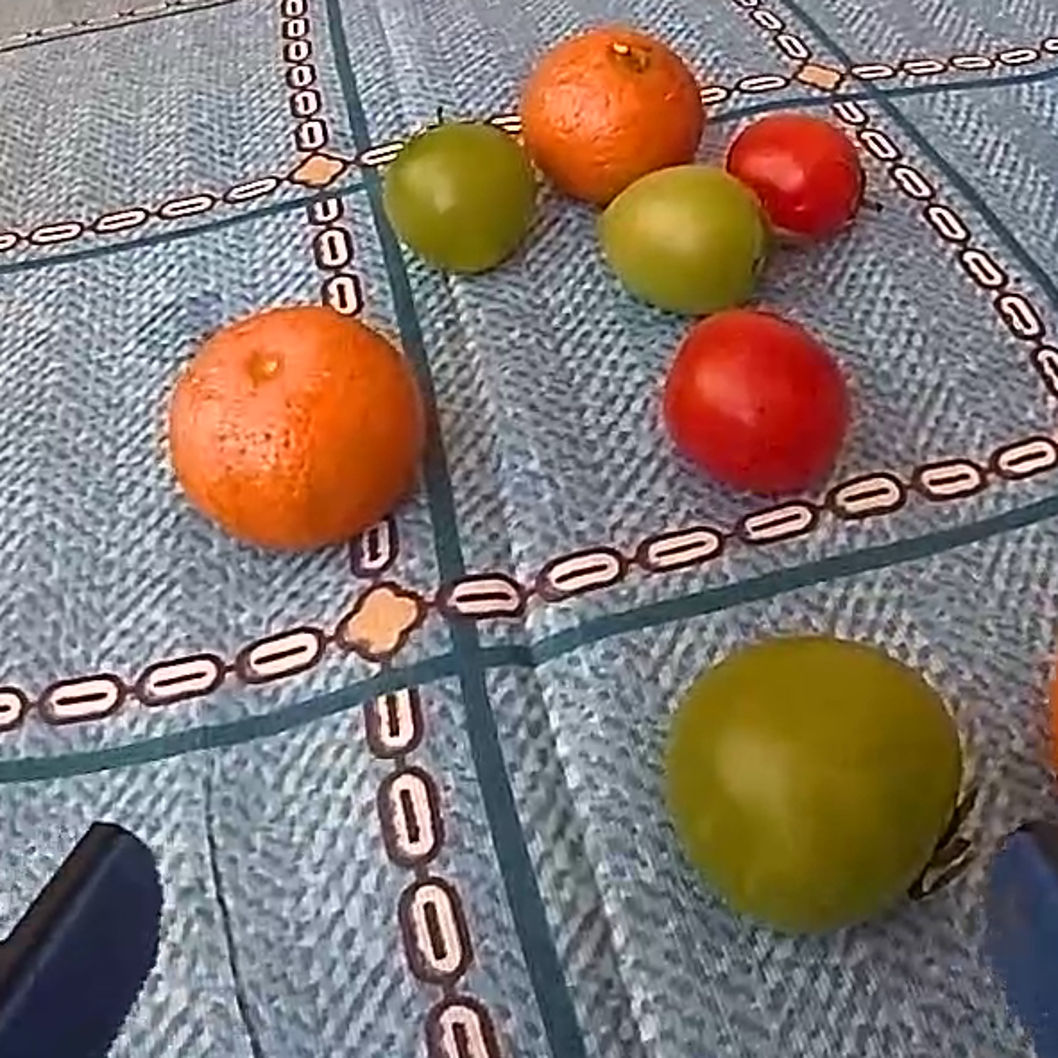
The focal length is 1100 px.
the on-screen vertical direction for getting the small red tomato at (750, 385) to the round green fruit at (810, 756) is down
To sit at the horizontal centre of the frame, the small red tomato at (750, 385) should move left.
